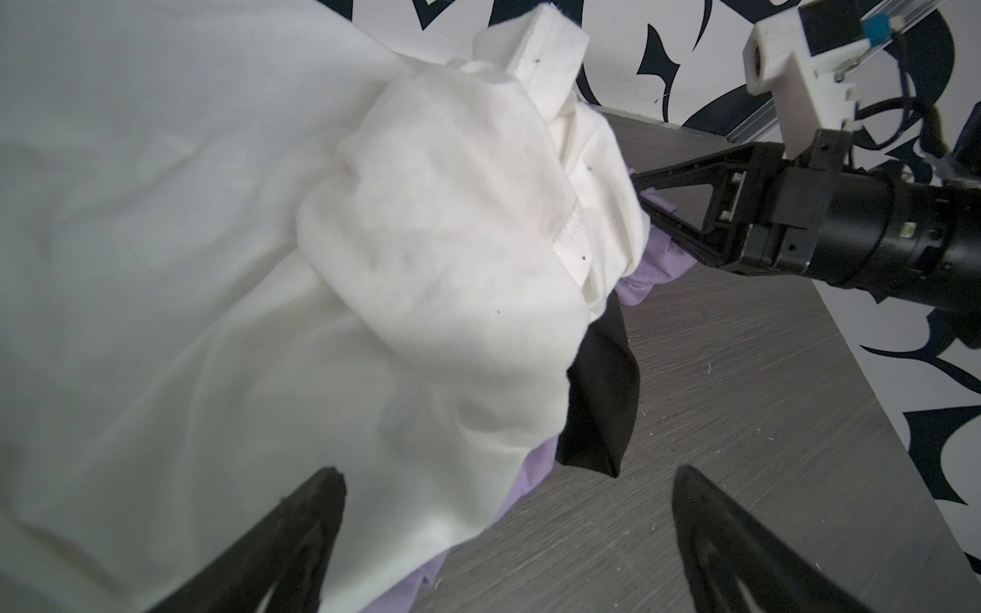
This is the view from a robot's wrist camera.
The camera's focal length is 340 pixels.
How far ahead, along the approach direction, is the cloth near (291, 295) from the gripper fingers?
1.8 inches.
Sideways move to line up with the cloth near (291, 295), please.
2.8 inches to the left.
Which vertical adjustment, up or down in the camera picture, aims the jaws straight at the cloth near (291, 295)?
Up.
